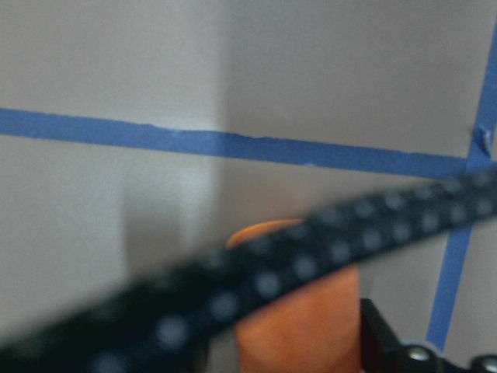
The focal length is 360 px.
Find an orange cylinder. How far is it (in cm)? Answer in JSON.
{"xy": [307, 332], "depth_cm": 13.8}
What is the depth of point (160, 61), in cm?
14.1
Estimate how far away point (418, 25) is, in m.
0.144
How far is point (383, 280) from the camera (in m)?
0.162
